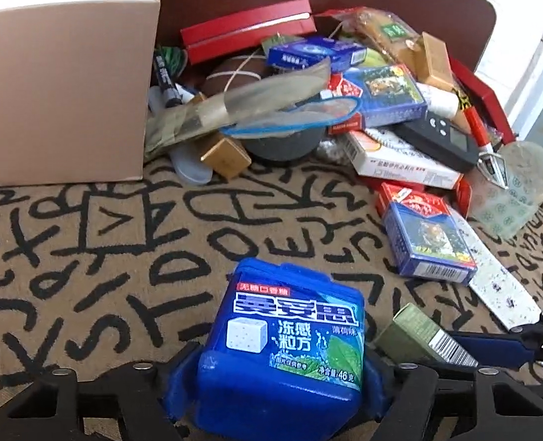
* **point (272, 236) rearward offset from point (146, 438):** 7.0 in
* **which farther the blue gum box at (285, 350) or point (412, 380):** The blue gum box at (285, 350)
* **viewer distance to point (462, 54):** 21.3 in
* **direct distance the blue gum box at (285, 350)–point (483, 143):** 13.4 in
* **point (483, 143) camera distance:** 13.3 in
